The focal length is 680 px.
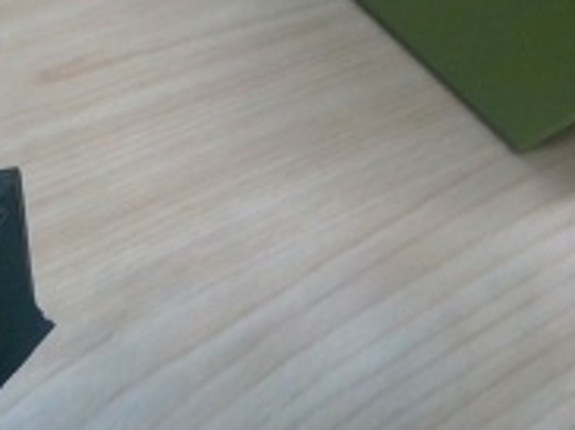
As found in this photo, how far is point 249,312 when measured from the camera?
6.43 inches

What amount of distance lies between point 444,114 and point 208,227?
79 mm

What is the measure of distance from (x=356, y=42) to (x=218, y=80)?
4.8cm

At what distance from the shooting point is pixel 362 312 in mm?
164

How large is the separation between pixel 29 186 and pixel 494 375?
0.128 metres

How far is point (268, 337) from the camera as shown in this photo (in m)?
0.160

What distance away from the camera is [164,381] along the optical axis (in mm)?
153

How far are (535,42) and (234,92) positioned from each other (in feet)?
0.286

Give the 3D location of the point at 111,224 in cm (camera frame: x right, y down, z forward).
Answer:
(-4.6, 0.2, 17.8)

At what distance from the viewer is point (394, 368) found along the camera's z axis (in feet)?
0.511

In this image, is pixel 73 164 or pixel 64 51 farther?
pixel 64 51

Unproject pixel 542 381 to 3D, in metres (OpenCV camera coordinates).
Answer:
(0.056, 0.037, 0.154)

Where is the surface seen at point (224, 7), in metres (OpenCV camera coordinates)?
(-0.022, -0.072, 0.232)

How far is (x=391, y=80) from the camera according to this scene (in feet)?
0.694

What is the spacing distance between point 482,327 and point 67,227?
4.19 inches

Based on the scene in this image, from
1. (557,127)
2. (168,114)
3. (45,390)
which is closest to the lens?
(45,390)

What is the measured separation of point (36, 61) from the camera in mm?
214

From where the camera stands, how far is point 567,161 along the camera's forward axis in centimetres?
19.3

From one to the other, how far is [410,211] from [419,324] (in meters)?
0.033

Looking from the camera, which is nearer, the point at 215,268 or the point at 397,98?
the point at 215,268

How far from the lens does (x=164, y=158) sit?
0.191 meters

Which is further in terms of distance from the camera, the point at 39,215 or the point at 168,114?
the point at 168,114

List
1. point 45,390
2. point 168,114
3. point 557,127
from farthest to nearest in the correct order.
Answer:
1. point 168,114
2. point 557,127
3. point 45,390
